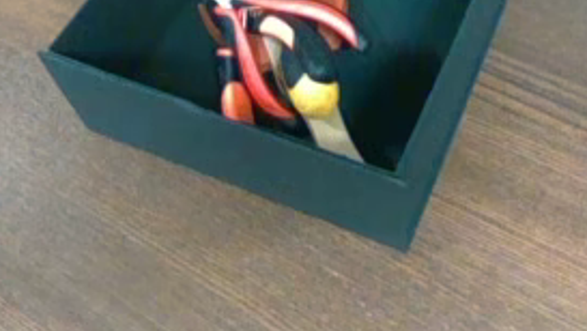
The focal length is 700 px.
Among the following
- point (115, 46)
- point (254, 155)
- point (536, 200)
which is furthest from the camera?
point (115, 46)

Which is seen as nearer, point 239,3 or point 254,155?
point 254,155

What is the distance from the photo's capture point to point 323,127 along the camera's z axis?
0.375 meters

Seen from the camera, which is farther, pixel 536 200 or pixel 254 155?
pixel 536 200

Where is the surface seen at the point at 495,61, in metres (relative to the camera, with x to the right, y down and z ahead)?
(0.122, -0.063, 0.417)

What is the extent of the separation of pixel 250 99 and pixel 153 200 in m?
0.079

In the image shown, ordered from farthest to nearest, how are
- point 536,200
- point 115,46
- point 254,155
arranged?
point 115,46
point 536,200
point 254,155

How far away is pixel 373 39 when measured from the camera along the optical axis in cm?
43.2

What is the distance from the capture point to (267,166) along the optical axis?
1.130ft

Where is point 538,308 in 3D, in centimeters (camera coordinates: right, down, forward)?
(11.8, 6.8, 34.7)

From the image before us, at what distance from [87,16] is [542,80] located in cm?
26.3

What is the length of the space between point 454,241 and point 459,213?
16mm

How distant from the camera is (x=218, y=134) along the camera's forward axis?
13.31 inches

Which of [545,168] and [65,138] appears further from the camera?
[65,138]

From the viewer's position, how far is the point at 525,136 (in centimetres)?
39.0

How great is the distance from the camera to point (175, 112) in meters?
0.340

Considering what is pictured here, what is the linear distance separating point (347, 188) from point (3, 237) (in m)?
0.205

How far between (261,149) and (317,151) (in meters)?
0.033

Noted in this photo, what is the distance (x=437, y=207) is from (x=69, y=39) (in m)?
0.216

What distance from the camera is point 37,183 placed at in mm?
414

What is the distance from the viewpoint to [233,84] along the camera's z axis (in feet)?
1.322

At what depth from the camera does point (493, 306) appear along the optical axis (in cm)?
35.0

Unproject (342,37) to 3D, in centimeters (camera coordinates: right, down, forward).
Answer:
(2.8, -7.3, 39.1)
